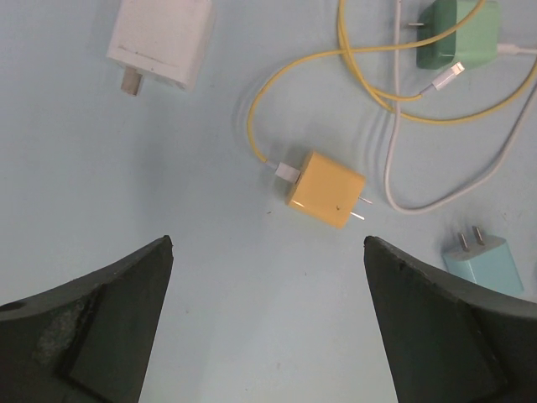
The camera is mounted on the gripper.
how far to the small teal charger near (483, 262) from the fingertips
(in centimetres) 18.1 cm
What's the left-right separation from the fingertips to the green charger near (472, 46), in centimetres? right by 13.9 cm
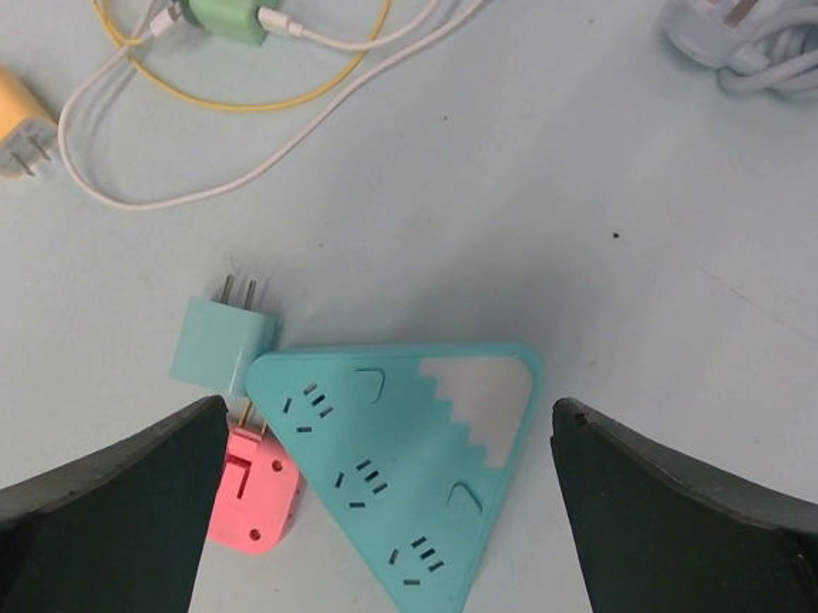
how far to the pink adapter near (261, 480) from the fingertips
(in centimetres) 14.8 cm
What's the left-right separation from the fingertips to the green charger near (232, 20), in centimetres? left by 8.0 cm
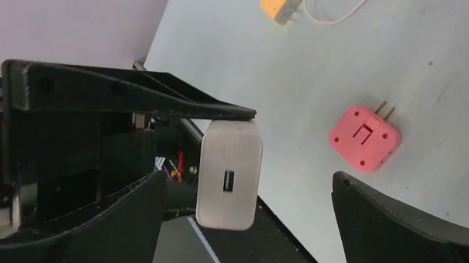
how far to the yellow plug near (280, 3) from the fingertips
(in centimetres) 33.2 cm
